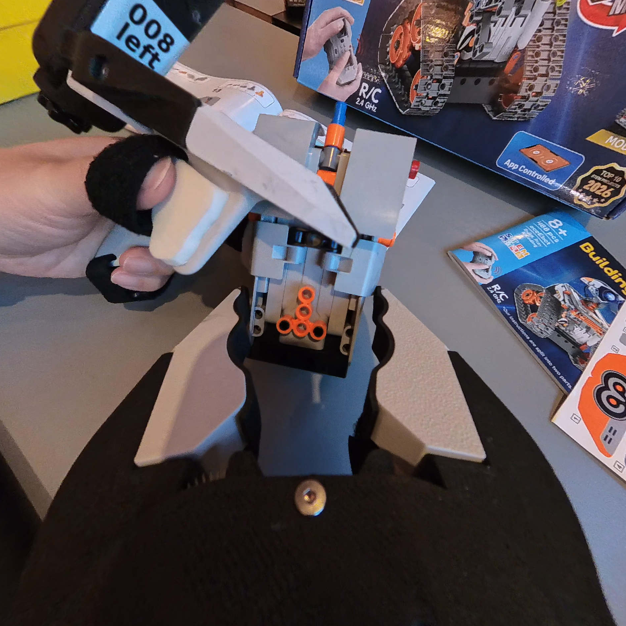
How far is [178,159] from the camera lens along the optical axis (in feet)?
0.330

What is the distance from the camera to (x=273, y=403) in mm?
162

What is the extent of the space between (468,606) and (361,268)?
3.81 inches

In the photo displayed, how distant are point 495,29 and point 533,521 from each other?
298 mm

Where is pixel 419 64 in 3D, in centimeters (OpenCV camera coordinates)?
(9.1, -21.0, 22.4)

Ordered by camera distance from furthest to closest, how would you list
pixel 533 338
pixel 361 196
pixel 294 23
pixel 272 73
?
pixel 294 23
pixel 272 73
pixel 533 338
pixel 361 196

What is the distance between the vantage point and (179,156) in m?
0.100

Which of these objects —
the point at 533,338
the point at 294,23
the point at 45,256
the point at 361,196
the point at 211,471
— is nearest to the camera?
the point at 211,471

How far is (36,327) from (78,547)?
0.631 ft

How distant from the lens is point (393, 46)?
0.228 meters

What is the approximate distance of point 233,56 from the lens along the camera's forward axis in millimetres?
350

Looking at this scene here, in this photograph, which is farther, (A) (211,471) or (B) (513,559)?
(A) (211,471)

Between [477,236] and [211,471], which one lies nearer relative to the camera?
[211,471]

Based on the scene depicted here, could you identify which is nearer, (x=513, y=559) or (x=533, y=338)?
(x=513, y=559)

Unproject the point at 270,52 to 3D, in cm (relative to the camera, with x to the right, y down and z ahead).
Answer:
(-5.7, -35.0, 36.0)

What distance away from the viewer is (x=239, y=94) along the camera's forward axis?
278 mm

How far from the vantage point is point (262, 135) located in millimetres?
109

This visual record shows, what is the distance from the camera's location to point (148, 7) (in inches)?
5.04

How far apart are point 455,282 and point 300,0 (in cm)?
52.2

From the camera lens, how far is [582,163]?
0.200 metres

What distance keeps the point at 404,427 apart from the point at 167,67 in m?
0.220

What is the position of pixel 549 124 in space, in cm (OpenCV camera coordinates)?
(17.9, -14.2, 20.0)

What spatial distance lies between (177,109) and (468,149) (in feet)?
0.806
